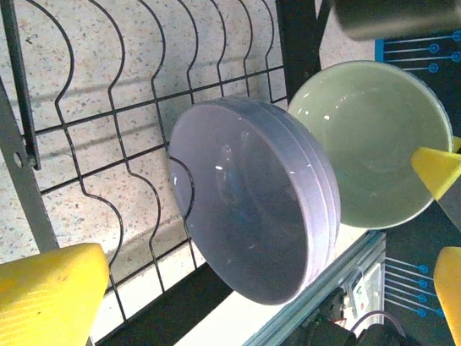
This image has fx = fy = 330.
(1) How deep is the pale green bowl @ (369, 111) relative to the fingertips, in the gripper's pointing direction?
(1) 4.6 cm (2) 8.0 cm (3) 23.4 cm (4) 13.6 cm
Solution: (3)
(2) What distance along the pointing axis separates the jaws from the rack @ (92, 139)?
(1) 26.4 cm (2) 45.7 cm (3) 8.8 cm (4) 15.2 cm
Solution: (4)
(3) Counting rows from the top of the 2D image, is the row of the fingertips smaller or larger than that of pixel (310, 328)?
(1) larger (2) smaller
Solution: (2)
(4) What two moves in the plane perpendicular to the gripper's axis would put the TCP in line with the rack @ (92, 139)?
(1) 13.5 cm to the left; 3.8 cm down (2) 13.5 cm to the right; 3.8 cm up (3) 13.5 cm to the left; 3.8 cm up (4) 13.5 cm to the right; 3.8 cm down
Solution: (1)
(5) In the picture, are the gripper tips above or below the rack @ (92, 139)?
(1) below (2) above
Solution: (1)
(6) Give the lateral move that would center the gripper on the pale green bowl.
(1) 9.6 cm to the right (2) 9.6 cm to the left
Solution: (1)
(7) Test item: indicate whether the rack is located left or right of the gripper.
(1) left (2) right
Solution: (1)
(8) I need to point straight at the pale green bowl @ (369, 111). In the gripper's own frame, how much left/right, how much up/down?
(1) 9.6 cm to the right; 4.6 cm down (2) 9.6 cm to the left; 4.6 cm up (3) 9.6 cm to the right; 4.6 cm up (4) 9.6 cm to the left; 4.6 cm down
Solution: (1)
